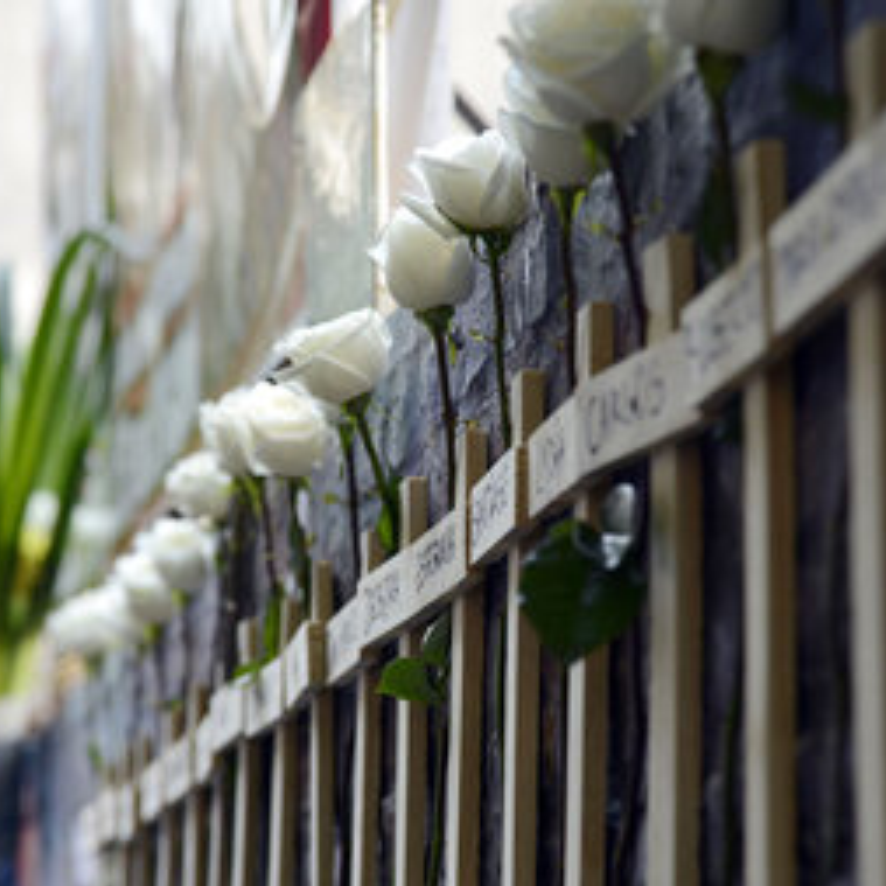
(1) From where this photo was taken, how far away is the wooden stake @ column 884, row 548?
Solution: 1.53 m
